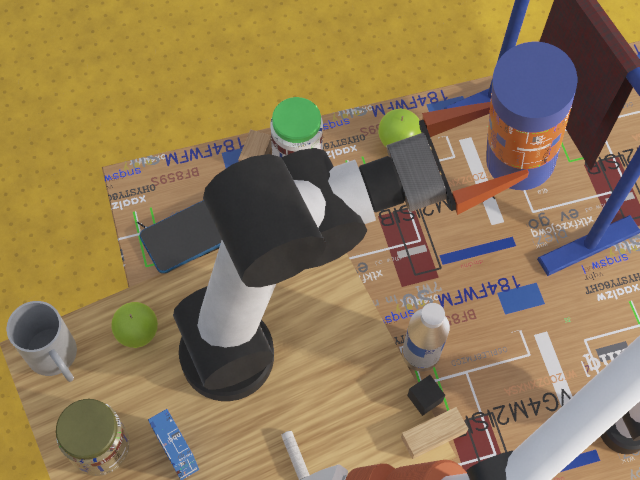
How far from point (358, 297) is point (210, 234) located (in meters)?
0.237

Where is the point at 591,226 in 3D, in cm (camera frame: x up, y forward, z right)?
(2.0, 158.0, 40.7)

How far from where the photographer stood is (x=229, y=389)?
4.690ft

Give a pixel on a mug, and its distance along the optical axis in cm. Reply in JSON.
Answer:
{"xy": [38, 333], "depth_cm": 149.2}

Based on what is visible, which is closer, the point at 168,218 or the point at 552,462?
the point at 552,462

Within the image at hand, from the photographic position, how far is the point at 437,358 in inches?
57.08

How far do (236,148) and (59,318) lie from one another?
401 mm

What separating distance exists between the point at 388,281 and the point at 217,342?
1.026ft

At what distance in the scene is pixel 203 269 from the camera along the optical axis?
5.054ft

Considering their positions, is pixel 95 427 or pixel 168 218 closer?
pixel 95 427

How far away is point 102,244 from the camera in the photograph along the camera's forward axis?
245.6 centimetres

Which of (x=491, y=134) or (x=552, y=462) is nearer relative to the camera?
(x=552, y=462)

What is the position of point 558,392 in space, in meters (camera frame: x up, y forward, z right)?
(-0.213, 1.473, 0.333)

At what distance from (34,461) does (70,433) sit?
98.0cm

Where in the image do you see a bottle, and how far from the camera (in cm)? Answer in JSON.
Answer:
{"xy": [425, 337], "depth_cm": 137.1}

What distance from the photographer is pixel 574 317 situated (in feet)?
4.985

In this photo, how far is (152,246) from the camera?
154.6 cm

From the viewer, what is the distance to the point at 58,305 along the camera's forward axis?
7.846 feet

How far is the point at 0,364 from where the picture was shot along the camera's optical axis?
233.2 centimetres
